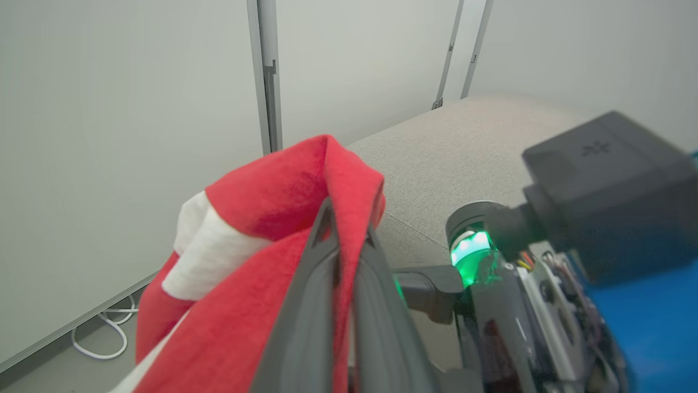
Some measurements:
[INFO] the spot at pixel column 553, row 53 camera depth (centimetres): 106
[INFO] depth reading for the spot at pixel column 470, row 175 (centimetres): 52
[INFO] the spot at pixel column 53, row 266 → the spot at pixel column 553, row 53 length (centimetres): 163
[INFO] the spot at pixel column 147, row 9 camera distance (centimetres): 45
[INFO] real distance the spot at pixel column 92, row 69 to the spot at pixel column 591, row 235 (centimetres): 63
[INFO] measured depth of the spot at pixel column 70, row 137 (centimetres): 44
